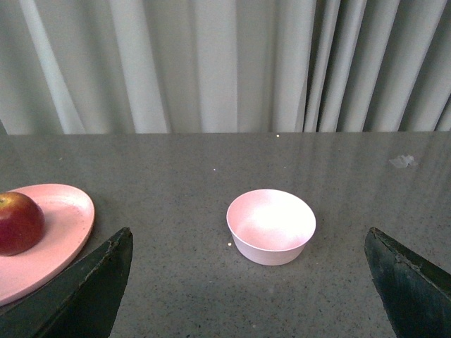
To group a napkin with the apple, which side of the photo, left or right, should it be placed on?
1. right 2. left
2

Facing the lens head-on, would the apple be off to your left or right?
1. right 2. left
1

